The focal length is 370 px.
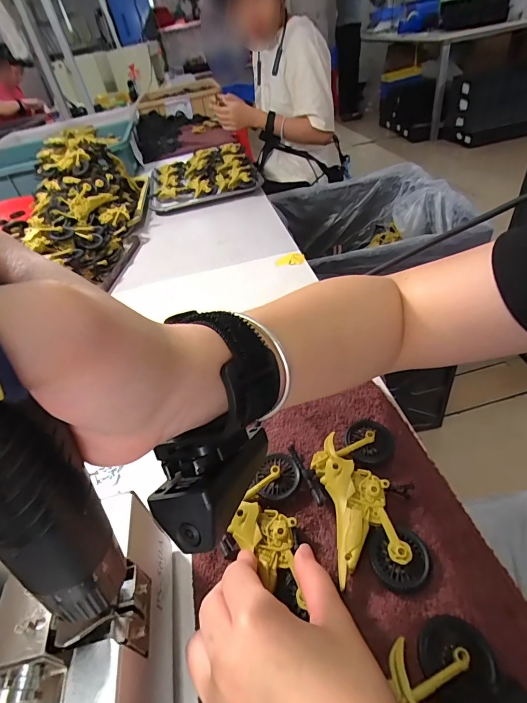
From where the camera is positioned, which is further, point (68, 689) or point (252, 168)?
point (252, 168)

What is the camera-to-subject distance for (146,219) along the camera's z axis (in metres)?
0.796

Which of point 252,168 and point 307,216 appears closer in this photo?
point 252,168

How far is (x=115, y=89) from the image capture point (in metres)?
2.201

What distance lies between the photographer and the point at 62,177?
0.730 metres

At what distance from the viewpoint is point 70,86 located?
2.003 meters

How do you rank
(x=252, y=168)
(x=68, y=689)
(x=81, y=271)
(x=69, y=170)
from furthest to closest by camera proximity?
(x=252, y=168), (x=69, y=170), (x=81, y=271), (x=68, y=689)

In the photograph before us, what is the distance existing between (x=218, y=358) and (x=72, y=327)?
0.070m

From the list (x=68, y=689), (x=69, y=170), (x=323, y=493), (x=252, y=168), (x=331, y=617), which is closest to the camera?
(x=68, y=689)

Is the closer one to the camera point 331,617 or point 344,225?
point 331,617

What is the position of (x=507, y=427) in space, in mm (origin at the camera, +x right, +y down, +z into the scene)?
(704, 218, 1079)

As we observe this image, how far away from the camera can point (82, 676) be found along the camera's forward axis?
16.5 centimetres

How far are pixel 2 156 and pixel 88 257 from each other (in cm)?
88.7

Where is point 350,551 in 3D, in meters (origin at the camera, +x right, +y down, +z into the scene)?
(0.056, 0.128, 0.241)

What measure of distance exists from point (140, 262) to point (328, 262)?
363 millimetres

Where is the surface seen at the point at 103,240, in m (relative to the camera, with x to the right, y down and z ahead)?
(-0.270, -0.187, 0.630)

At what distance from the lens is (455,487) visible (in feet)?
3.800

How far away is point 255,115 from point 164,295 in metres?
0.784

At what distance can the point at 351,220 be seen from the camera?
110.2 cm

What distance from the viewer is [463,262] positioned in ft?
0.847

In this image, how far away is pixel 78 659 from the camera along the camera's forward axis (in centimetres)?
16.9

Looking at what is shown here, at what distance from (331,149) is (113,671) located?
1.395 m

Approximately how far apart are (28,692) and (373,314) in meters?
0.259
